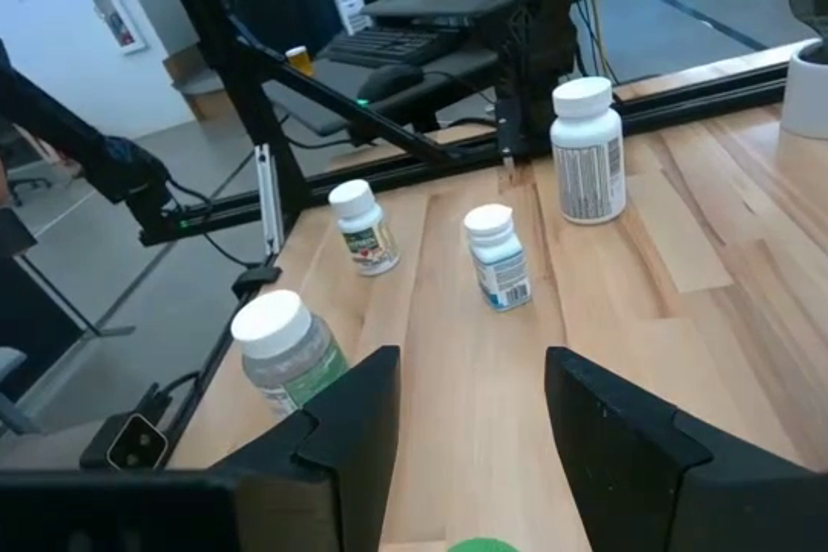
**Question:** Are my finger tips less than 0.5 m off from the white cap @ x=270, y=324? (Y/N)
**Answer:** Y

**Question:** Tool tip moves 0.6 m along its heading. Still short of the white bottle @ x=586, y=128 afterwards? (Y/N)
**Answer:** N

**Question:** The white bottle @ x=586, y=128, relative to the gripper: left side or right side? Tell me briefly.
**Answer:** Right.

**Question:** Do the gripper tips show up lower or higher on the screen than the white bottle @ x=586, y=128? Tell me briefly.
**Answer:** The gripper tips are lower in the picture.

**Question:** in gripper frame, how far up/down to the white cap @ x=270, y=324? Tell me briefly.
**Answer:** Go 0.082 m down.

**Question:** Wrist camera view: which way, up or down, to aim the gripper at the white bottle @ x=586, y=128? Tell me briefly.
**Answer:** The answer is up.

